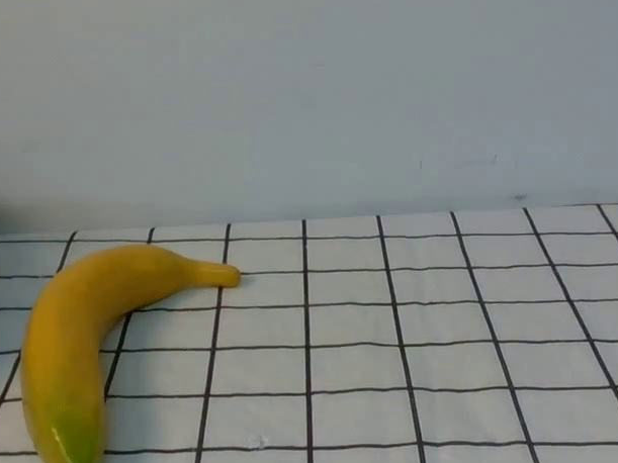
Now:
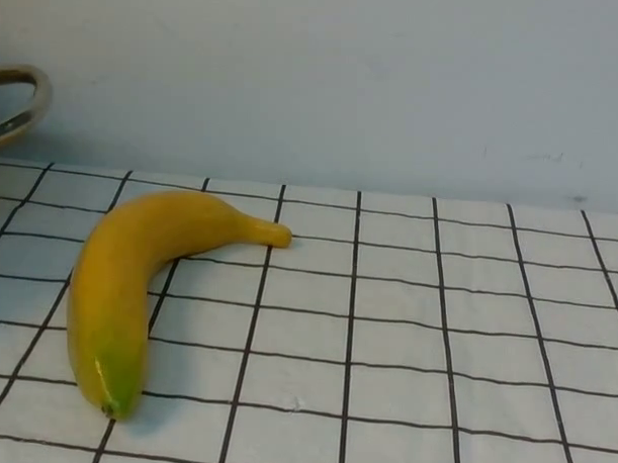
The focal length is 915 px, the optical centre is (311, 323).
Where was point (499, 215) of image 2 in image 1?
[443, 224]
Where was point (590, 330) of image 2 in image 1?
[544, 326]
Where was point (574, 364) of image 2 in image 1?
[531, 362]
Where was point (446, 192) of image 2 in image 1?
[389, 209]
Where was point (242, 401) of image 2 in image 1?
[206, 447]
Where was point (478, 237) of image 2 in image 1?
[425, 248]
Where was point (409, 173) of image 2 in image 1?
[350, 195]
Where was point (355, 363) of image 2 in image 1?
[315, 392]
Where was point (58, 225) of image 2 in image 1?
[6, 297]
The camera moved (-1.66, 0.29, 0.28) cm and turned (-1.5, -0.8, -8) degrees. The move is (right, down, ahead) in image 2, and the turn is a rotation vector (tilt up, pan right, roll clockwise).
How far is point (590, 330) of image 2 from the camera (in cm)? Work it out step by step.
Match in image 1: (544, 326)
Lens distortion: small
Corrected for the turn = (544, 326) rotated by (1.5, 0.8, 8) degrees = (557, 335)
Shift in x = 557 − 590 = -33 px
Pixels from centre = 557 − 311 = 246 px
Depth = (focal length × move right − pixels from centre × move ahead) / shift = (915 × (-1.66) − 246 × 0.28) / (-33) = (-1518.9 − 68.88) / (-33) = -1587.78 / (-33) = 48.1 cm
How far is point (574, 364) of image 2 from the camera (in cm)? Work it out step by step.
Match in image 1: (531, 362)
Lens distortion: small
Corrected for the turn = (531, 362) rotated by (1.5, 0.8, 8) degrees = (538, 369)
Shift in x = 538 − 574 = -36 px
Pixels from centre = 538 − 311 = 227 px
Depth = (focal length × move right − pixels from centre × move ahead) / shift = (915 × (-1.66) − 227 × 0.28) / (-36) = (-1518.9 − 63.56) / (-36) = -1582.46 / (-36) = 44.0 cm
